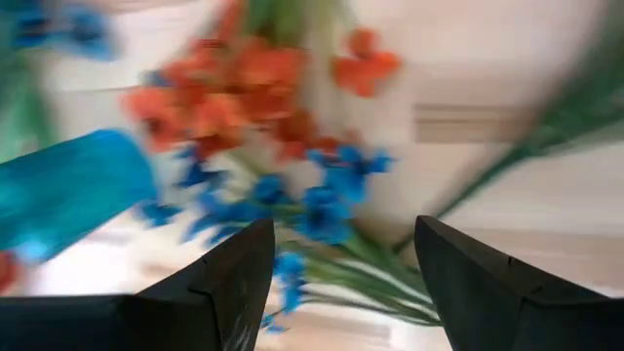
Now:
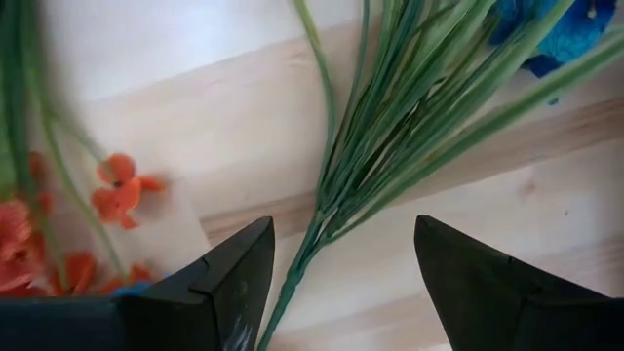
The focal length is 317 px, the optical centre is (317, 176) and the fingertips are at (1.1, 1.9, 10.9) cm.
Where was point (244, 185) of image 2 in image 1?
[467, 84]
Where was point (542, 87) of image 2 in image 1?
out of view
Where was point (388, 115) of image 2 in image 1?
out of view
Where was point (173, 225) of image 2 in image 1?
[389, 105]
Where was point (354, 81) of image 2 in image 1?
out of view
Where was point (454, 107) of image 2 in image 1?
out of view
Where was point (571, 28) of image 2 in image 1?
out of view
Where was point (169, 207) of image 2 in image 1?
[394, 87]
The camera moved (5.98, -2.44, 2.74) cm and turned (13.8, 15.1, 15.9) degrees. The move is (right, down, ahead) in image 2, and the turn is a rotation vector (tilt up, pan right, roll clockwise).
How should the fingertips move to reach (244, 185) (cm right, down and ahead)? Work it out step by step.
In image 1: (467, 84)
Lens distortion: small
Without the rotation = (467, 84) rotated by (-13.8, -15.1, -15.9) degrees = (354, 144)
Parallax in x = 354 - 244 = 110 px
Pixels from centre = 354 - 317 = 37 px
Depth = (focal length * move right - pixels from centre * move ahead) / parallax = (317 * 5.98 - 37 * 2.74) / 110 = (1895.66 - 101.38) / 110 = 1794.28 / 110 = 16.3 cm
Right of the camera = (x - centre x) * depth / focal length = (244 - 317) * 16.3 / 317 = -3.8 cm
Down from the camera = (y - centre y) * depth / focal length = (185 - 176) * 16.3 / 317 = 0.5 cm
From the fingertips = (right, down, depth) - fingertips = (-3.8, 0.5, 16.3) - (1.1, 1.9, 10.9) = (-4.9, -1.4, 5.4) cm
Would closing now pinch that exact spot? no
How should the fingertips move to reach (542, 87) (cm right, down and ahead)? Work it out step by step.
In image 1: out of view, so can't triangulate
Depth ≈ 14.7 cm
Right of the camera ≈ 10.6 cm
Down from the camera ≈ -4.2 cm
From the fingertips = (right, down, depth) - fingertips = (10.6, -4.2, 14.7) - (1.1, 1.9, 10.9) = (9.5, -6.1, 3.8) cm
Would closing now pinch that exact spot? no
